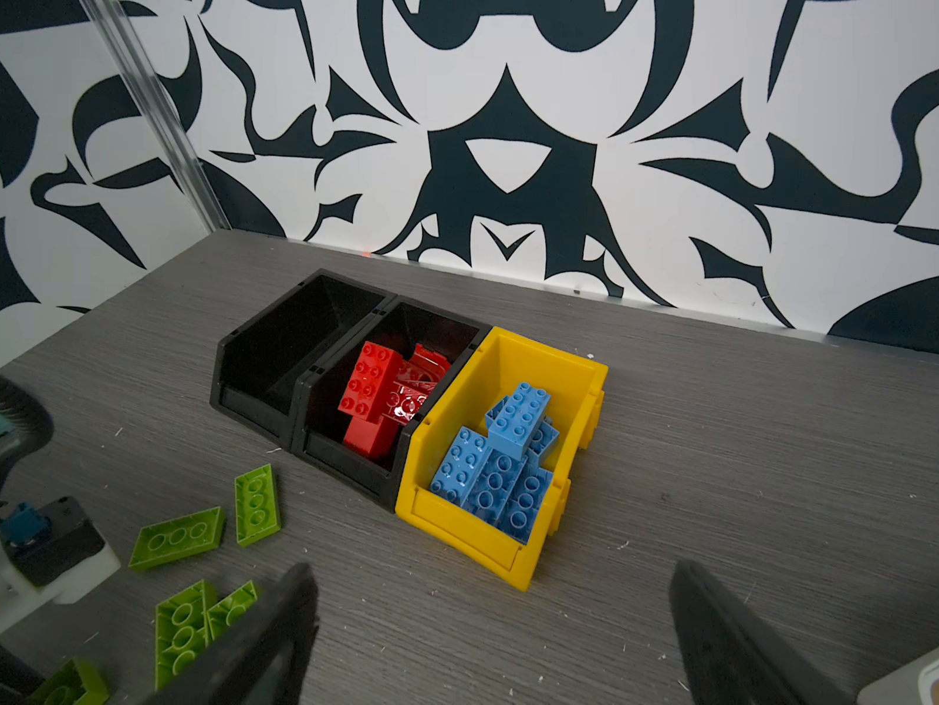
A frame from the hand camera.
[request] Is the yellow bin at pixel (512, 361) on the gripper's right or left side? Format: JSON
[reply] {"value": "right"}
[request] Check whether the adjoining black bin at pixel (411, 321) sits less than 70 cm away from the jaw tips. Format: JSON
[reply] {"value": true}
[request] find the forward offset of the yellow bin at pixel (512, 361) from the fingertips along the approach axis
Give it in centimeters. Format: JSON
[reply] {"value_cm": 29.4}
